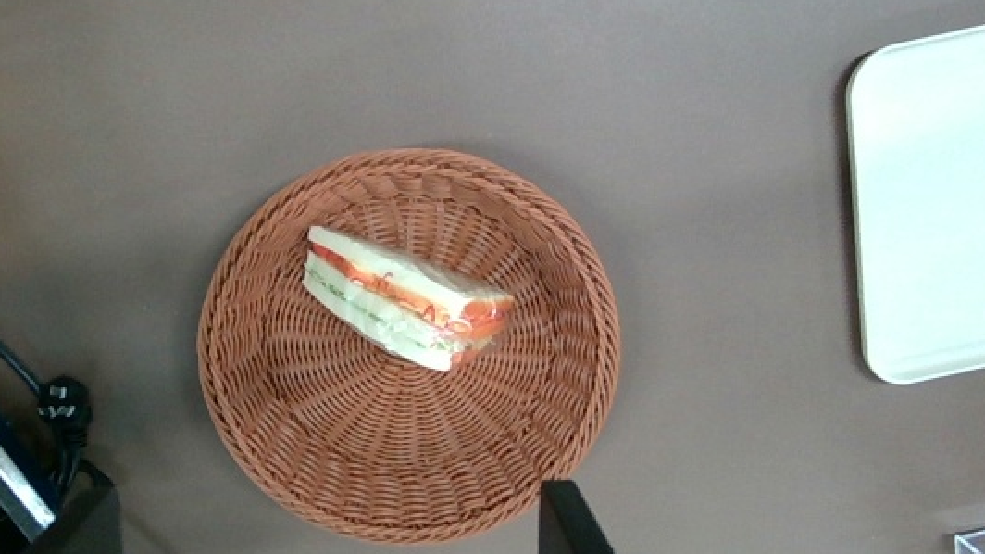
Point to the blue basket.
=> The camera can't see the blue basket from here.
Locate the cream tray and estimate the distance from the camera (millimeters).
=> (x=935, y=225), 546 mm
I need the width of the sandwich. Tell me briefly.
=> The sandwich: about 58 mm.
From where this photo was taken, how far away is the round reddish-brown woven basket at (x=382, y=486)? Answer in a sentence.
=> It's roughly 558 mm from the lens.
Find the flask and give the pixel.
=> I don't see the flask anywhere in the frame.
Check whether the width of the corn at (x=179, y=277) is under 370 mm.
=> I can't find the corn in this picture.
